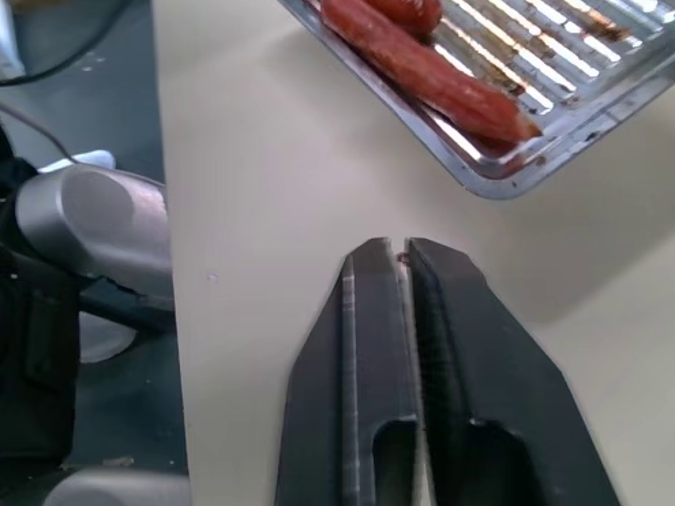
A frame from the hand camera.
**Question:** Given the surface at (x=116, y=207) and the surface at (x=318, y=131), return the one closer to the camera.
Options: the surface at (x=116, y=207) | the surface at (x=318, y=131)
**Answer:** the surface at (x=318, y=131)

**Question:** How far into the scene is the surface at (x=393, y=187), counting from the camera?
Options: 270 millimeters | 123 millimeters
**Answer:** 270 millimeters

**Question:** How far into the scene is the surface at (x=115, y=218), counting from the camera?
Options: 242 millimeters | 138 millimeters | 741 millimeters | 423 millimeters
**Answer:** 423 millimeters

**Question:** How far does the camera sit from the surface at (x=667, y=0)?
Options: 217 millimeters | 29 millimeters | 56 millimeters | 111 millimeters
**Answer:** 217 millimeters

**Question:** Check whether the distance from the camera to the surface at (x=53, y=236) exceeds 200 millimeters.
Options: No | Yes
**Answer:** Yes

**Question:** How far off is the surface at (x=567, y=141) from the surface at (x=115, y=218)?
Options: 161 millimeters | 345 millimeters
**Answer:** 345 millimeters

**Question:** How far away does the surface at (x=567, y=141) sit from the point where this was shot?
Options: 56 millimeters | 107 millimeters | 30 millimeters | 204 millimeters
**Answer:** 204 millimeters

